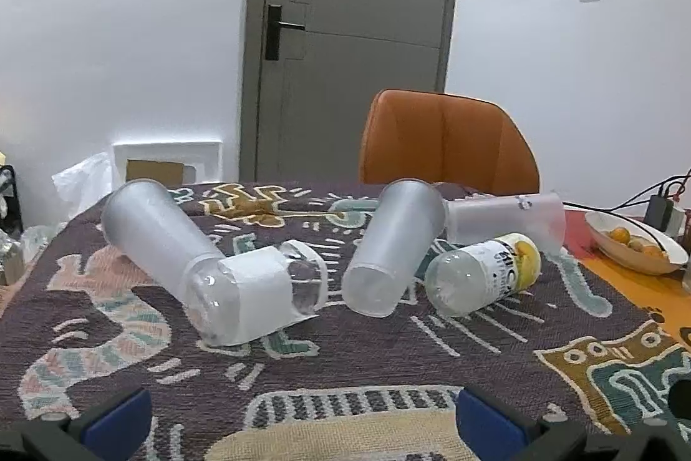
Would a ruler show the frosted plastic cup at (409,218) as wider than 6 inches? no
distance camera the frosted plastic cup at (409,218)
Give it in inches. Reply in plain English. The distance between the lens and the frosted plastic cup at (409,218) is 18.0 inches.
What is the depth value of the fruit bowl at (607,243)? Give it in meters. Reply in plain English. The estimated depth of the fruit bowl at (607,243) from the camera is 0.591 meters.
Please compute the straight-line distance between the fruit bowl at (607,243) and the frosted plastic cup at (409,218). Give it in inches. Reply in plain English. Between the fruit bowl at (607,243) and the frosted plastic cup at (409,218), the distance is 14.7 inches.
